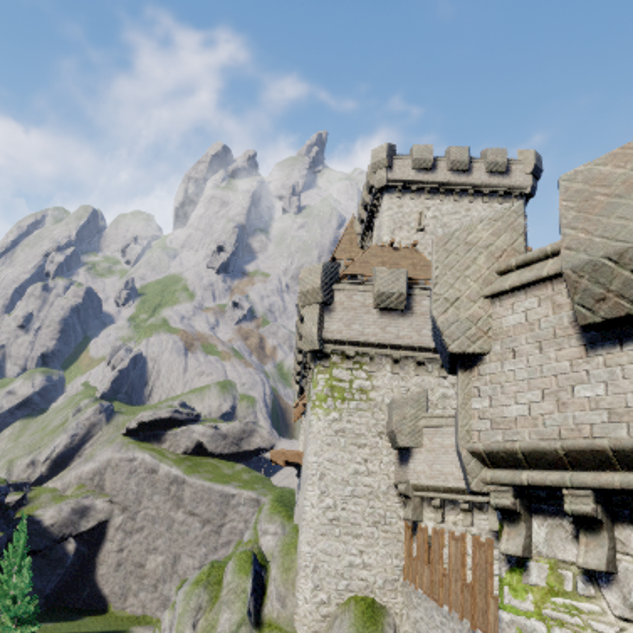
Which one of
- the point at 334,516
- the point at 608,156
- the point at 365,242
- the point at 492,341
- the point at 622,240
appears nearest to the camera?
the point at 622,240

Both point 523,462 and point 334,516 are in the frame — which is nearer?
point 523,462

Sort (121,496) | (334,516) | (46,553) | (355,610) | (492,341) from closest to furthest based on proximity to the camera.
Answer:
1. (492,341)
2. (355,610)
3. (334,516)
4. (46,553)
5. (121,496)

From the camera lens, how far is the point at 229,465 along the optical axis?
63.7m

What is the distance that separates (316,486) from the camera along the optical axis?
73.6ft

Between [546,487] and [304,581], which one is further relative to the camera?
[304,581]

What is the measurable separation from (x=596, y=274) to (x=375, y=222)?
38.5 metres

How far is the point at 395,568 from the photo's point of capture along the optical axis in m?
21.6

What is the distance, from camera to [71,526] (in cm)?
5553

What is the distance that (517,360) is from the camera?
24.1 ft

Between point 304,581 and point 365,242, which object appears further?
point 365,242

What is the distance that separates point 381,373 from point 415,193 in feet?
68.3

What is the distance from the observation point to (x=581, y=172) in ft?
21.9

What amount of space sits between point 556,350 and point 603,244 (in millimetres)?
1372

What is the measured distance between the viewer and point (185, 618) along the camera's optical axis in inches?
798

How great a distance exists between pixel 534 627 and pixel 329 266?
19.3 meters

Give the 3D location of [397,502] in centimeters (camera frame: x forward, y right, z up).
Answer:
(2239, 317, -769)

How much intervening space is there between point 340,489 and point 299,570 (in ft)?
12.0

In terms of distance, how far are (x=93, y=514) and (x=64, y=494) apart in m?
5.69

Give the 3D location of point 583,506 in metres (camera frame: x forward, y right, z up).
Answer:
(6.30, 2.86, -2.10)

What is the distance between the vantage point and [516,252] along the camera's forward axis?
811 cm

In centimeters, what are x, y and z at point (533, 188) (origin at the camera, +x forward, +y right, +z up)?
(4127, 1484, 881)

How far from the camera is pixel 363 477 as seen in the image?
22.6 m
